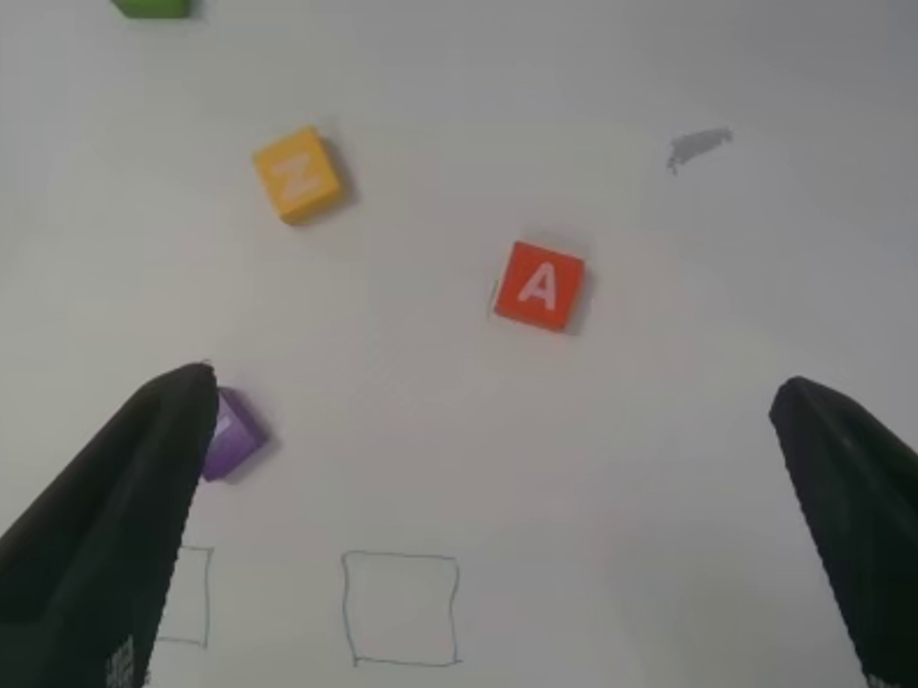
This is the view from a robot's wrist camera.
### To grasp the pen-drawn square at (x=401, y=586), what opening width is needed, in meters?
I'd estimate 0.048 m.

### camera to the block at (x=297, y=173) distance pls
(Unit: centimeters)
Its depth is about 31.6 cm.

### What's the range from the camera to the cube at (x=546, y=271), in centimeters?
Around 30.9 cm.

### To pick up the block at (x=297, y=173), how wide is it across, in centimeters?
2.8 cm or so.

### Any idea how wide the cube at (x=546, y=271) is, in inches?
1.2 in or so.

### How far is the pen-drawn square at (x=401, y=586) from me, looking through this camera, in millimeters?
329 mm, roughly.

